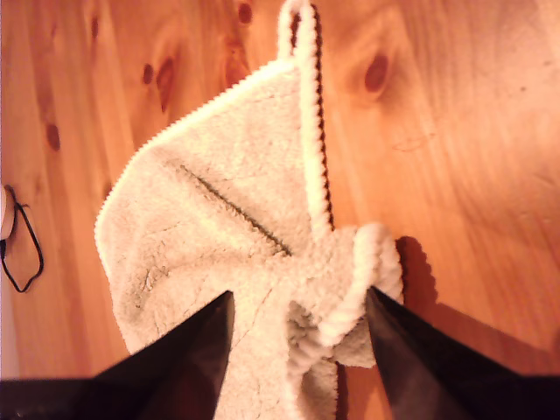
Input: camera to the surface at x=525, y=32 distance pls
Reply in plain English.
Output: The surface at x=525, y=32 appears at a camera distance of 15.0 centimeters.
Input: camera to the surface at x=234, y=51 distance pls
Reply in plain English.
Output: The surface at x=234, y=51 appears at a camera distance of 25.3 centimeters.
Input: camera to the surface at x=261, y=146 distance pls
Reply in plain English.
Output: The surface at x=261, y=146 appears at a camera distance of 23.5 centimeters.
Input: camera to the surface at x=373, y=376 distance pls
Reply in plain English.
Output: The surface at x=373, y=376 appears at a camera distance of 19.9 centimeters.
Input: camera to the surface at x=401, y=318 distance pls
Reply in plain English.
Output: The surface at x=401, y=318 appears at a camera distance of 10.6 centimeters.
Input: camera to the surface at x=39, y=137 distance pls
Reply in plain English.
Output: The surface at x=39, y=137 appears at a camera distance of 45.8 centimeters.
